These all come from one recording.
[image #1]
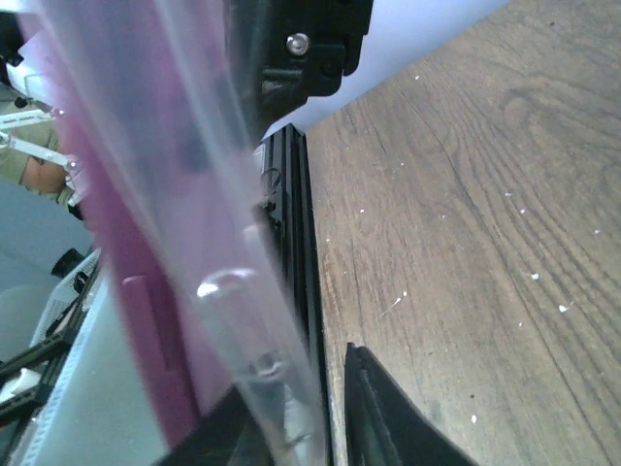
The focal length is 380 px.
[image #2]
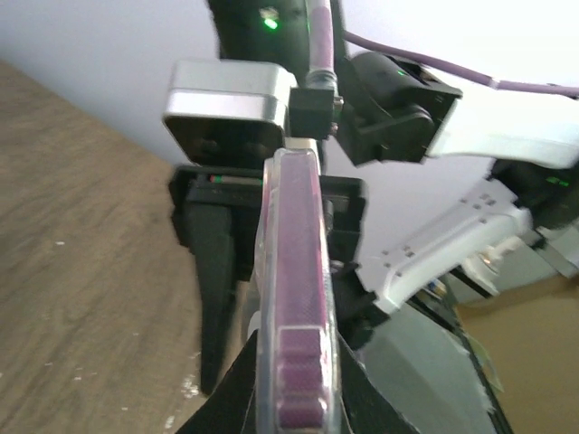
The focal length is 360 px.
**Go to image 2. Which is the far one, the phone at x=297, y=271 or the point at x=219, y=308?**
The point at x=219, y=308

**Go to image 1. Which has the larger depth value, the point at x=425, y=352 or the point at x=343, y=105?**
The point at x=343, y=105

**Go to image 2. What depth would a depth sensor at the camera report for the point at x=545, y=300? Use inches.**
119.8 inches

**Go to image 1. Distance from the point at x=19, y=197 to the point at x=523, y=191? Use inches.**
140.3 inches

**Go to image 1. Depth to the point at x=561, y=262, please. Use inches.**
11.5 inches

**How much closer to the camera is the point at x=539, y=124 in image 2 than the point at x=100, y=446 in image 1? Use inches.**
7.3 inches

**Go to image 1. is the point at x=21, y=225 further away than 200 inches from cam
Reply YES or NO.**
NO

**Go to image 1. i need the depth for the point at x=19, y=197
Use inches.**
115.1 inches

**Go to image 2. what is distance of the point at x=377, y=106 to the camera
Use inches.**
9.0 inches

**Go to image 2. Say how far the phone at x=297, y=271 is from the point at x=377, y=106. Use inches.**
7.5 inches

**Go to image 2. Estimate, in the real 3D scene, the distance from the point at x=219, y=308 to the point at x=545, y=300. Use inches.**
146.2 inches

